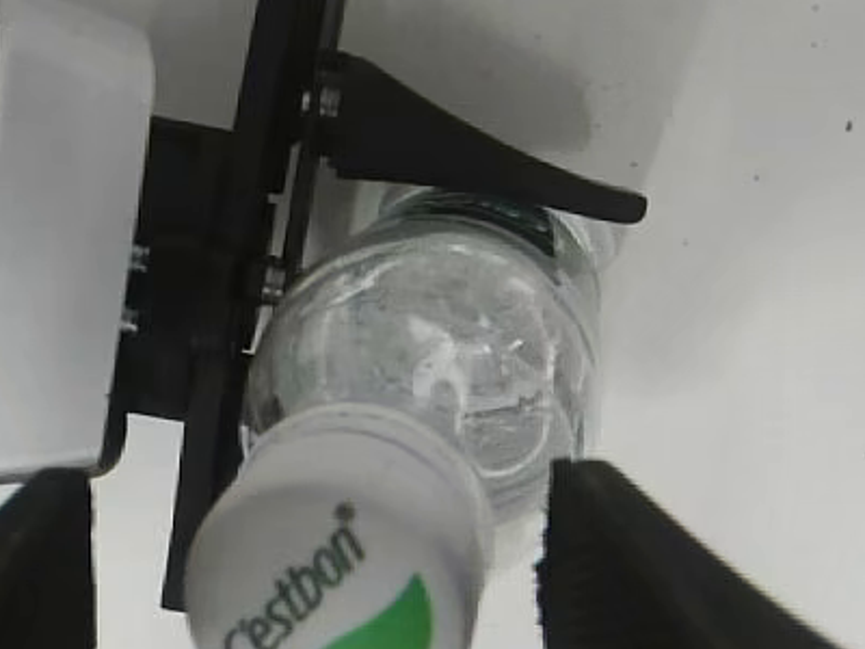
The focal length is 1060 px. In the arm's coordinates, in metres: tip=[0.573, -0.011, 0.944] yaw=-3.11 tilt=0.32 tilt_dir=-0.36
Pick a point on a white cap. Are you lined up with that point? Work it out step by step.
White cap: pixel (338, 563)
Spot straight below the gripper: (321, 542)
Gap right in the image ≈ 0.006 m
Gap up in the image ≈ 0.005 m
Image right, in the arm's axes = (cos(yaw), sin(yaw)) = (cos(-3.11), sin(-3.11)) = (-1.000, -0.032)
Image up, in the arm's axes = (-sin(yaw), cos(yaw)) = (0.032, -1.000)
Move = gap right × image right + gap up × image up = 0.006 × (-1.000, -0.032) + 0.005 × (0.032, -1.000) = (-0.006, -0.005) m
Target = tip + move = (0.573, -0.011) + (-0.006, -0.005) = (0.567, -0.016) m
Distance to move = √((-0.006)² + (-0.005)²) = 0.008 m
Lined up (within 0.02 m)? 0.008 < 0.02, so yes
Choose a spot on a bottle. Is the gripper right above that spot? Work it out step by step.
Bottle: pixel (424, 368)
Spot straight below the gripper: (321, 542)
Gap right in the image ≈ 0.005 m
Gap up in the image ≈ 0.009 m
Image right, in the arm's axes = (cos(yaw), sin(yaw)) = (cos(-3.11), sin(-3.11)) = (-1.000, -0.032)
Image up, in the arm's axes = (-sin(yaw), cos(yaw)) = (0.032, -1.000)
Move = gap right × image right + gap up × image up = 0.005 × (-1.000, -0.032) + 0.009 × (0.032, -1.000) = (-0.005, -0.009) m
Target = tip + move = (0.573, -0.011) + (-0.005, -0.009) = (0.568, -0.020) m
Distance to move = √((-0.005)² + (-0.009)²) = 0.010 m
Lined up (within 0.02 m)? 0.010 < 0.02, so yes
